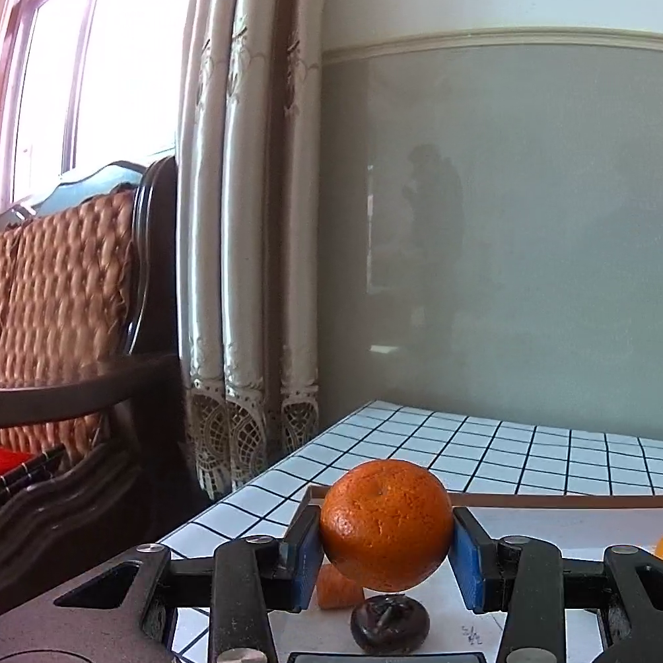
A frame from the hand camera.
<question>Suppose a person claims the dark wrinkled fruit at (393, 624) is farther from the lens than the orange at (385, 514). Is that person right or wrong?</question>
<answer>Right.</answer>
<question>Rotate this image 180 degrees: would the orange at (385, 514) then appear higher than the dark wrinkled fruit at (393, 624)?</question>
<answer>No.</answer>
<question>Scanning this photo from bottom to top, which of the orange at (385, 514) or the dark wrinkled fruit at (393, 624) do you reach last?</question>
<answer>The orange.</answer>
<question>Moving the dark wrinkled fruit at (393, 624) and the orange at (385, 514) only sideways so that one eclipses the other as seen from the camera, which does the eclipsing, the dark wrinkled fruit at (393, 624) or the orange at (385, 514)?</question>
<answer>The orange.</answer>
